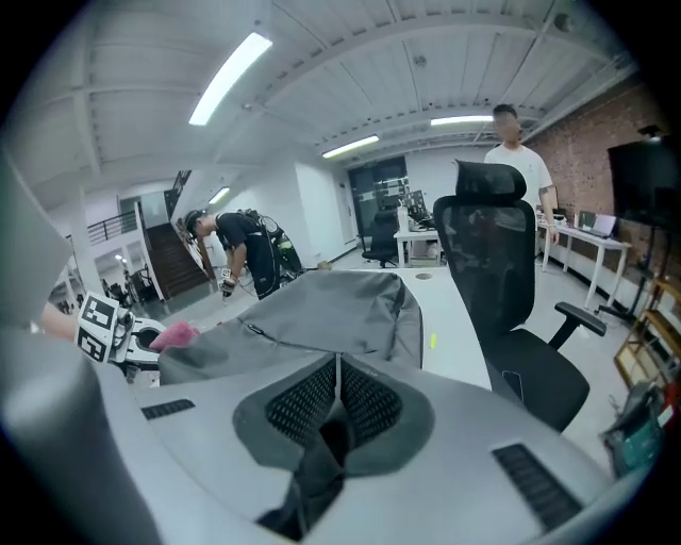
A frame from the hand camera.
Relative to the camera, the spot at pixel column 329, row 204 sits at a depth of 3897 millimeters.
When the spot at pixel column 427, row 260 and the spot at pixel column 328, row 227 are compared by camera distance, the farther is the spot at pixel column 328, row 227.
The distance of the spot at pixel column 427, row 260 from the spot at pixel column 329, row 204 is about 2741 millimeters.
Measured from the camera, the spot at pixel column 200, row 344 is 194 millimeters away.
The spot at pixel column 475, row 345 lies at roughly 210 millimeters from the camera.
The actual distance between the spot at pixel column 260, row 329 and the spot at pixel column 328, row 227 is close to 3852 millimeters.
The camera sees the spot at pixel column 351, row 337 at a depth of 231 millimeters.
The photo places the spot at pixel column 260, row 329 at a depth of 262 millimeters.
